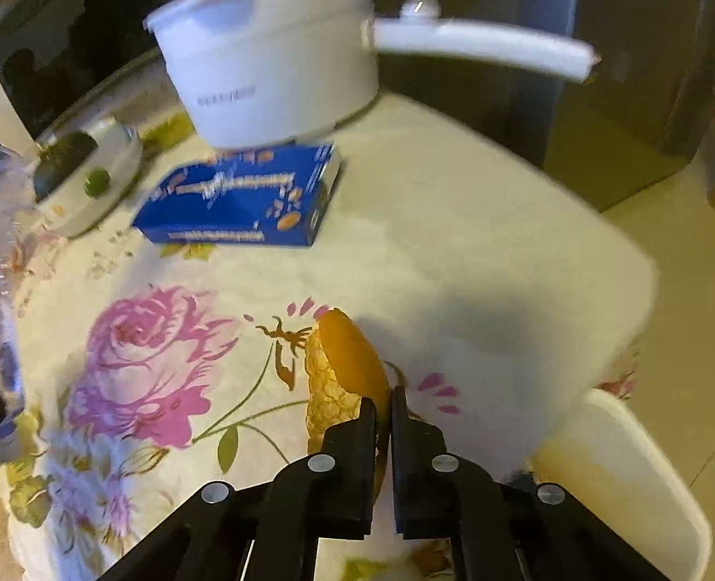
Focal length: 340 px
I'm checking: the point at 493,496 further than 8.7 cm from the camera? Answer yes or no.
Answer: No
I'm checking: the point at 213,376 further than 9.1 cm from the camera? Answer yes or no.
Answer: Yes
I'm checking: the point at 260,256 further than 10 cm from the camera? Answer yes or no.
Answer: Yes
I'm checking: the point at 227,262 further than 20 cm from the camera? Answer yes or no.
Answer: Yes
